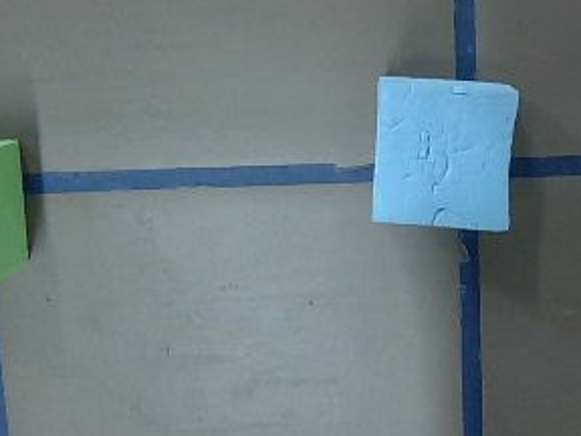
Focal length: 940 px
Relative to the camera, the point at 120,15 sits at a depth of 0.449 meters.
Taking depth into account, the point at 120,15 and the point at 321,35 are 0.094 meters apart.
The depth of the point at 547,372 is 0.467 meters.
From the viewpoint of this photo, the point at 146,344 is 0.490 meters away.
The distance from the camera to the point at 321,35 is 0.439 meters.
